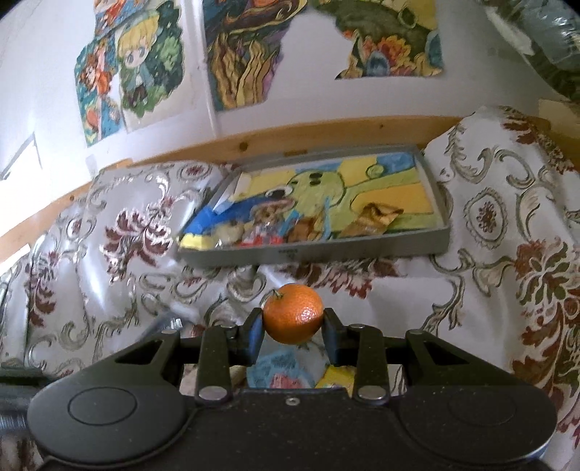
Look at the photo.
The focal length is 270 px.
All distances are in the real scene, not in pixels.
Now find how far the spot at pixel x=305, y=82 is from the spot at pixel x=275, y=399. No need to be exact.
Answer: approx. 24 inches
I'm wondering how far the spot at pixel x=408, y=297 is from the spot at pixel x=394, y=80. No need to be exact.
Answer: approx. 19 inches
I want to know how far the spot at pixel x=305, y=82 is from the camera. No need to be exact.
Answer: approx. 20 inches
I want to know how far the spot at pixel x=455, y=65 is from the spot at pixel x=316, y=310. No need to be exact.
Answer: approx. 24 inches
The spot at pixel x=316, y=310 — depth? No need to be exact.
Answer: approx. 5 inches
